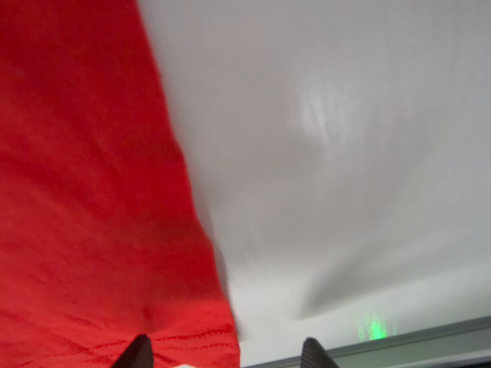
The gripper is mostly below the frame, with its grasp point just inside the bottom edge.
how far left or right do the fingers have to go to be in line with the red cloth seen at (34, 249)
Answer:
left: 0.059 m
